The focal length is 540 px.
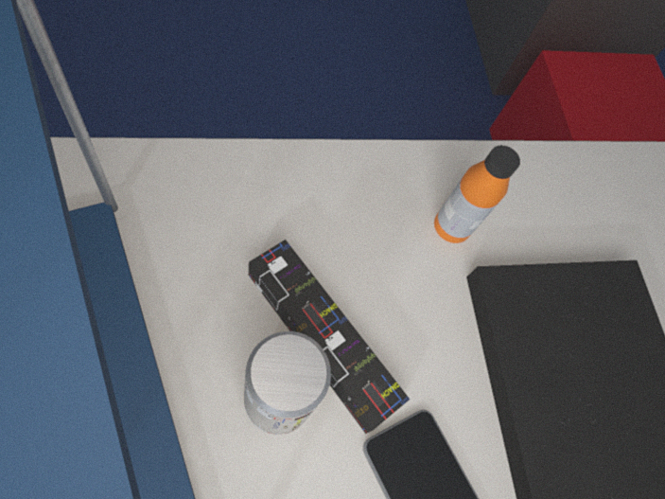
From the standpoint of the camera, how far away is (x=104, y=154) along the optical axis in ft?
1.982

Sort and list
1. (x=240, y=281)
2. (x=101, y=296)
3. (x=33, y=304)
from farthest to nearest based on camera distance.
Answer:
(x=240, y=281) → (x=101, y=296) → (x=33, y=304)

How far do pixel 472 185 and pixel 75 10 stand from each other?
1729 millimetres

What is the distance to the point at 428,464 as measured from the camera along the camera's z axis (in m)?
0.513

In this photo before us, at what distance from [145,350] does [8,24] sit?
1.041 feet

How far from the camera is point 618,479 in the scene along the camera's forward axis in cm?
51.0

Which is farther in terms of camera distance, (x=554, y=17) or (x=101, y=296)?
(x=554, y=17)

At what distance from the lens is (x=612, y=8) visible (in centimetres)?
158.1

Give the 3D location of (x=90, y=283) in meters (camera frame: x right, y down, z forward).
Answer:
(-0.236, 0.033, 0.524)

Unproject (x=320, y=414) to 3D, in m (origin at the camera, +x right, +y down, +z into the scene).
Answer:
(-0.012, 0.159, 0.524)

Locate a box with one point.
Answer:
(331,331)

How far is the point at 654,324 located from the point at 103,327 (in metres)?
0.565

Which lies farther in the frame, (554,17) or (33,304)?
(554,17)

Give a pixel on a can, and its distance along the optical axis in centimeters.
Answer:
(285,382), 41.1 centimeters

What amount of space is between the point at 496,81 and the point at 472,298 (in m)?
1.463

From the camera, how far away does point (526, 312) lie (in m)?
0.568

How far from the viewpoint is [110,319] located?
1.682 feet

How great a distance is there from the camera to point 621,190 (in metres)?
0.699

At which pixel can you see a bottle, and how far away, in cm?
(477, 194), 53.8 cm

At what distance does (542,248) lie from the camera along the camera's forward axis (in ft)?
2.111
